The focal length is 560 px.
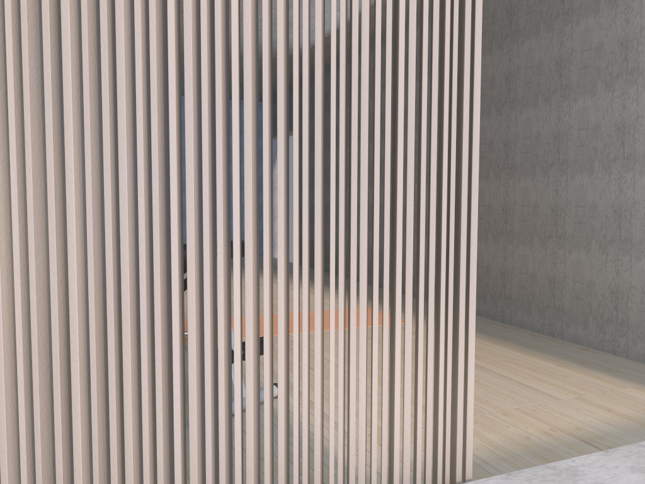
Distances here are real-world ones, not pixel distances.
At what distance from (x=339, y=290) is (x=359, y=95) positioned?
5651 mm

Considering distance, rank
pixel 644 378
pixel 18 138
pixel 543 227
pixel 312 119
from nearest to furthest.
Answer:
pixel 18 138 → pixel 644 378 → pixel 543 227 → pixel 312 119

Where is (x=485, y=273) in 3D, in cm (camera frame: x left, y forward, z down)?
(-133, 454, 25)

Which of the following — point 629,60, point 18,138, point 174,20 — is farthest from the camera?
point 629,60

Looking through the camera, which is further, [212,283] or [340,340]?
[340,340]

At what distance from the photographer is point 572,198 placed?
372 cm

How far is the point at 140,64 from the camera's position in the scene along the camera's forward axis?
1013mm

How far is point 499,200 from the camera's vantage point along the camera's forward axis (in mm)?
4380

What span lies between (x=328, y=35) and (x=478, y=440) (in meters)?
4.99

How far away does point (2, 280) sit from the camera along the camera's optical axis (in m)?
0.95

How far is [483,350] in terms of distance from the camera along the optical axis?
11.7 feet

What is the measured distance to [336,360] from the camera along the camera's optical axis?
331 centimetres

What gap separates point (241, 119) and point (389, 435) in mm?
9197

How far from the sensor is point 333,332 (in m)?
1.20

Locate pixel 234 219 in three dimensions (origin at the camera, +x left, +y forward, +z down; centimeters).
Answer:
(17, 110, -4)

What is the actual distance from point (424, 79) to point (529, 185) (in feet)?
10.2

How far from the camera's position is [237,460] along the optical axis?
1133 mm

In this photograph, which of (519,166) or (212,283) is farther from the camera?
(519,166)

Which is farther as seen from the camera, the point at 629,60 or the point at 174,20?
the point at 629,60

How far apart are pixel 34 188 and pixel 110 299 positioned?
0.76 ft

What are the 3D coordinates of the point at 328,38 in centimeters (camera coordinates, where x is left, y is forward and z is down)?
(-7, 621, -227)

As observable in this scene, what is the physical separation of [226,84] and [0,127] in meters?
0.41

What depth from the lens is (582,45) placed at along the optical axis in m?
3.62
